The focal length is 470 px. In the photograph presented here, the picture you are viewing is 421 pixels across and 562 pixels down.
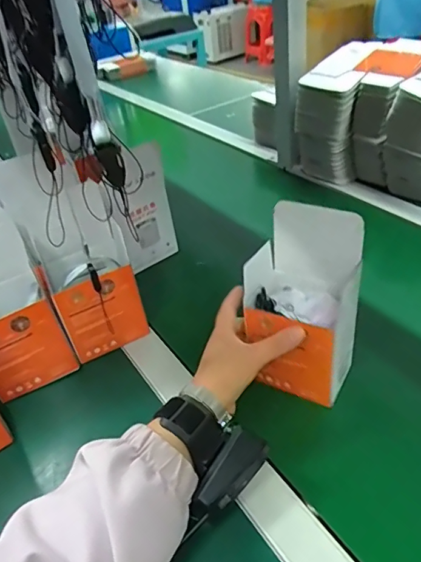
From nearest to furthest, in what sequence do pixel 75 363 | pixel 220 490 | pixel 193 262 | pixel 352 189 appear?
1. pixel 220 490
2. pixel 75 363
3. pixel 193 262
4. pixel 352 189

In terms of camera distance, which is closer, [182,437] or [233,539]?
[182,437]

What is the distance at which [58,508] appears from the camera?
0.316m

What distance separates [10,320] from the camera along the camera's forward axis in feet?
1.469

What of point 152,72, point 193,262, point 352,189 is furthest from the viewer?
point 152,72

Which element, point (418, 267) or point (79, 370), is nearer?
point (79, 370)

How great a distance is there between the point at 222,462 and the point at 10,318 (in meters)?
0.242

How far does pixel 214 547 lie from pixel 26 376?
0.995 feet

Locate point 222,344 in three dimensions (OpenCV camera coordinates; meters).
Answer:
(0.011, 0.058, 0.423)

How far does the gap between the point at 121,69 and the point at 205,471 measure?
60.30 inches

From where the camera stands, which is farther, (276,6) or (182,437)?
(276,6)

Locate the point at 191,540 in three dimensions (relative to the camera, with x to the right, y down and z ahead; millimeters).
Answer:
(-14, 196, 348)

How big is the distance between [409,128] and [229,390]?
1.643 ft

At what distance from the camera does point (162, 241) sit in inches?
26.44

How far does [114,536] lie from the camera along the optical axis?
0.299 metres

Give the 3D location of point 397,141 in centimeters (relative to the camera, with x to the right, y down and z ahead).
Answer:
(27.9, -20.8, 70.6)

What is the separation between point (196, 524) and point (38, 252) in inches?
12.07

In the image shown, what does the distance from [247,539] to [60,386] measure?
0.950ft

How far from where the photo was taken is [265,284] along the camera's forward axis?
447 millimetres

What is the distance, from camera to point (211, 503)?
0.350m

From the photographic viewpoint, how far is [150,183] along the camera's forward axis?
0.614m

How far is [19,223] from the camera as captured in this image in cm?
47.7

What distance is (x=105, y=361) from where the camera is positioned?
1.744ft
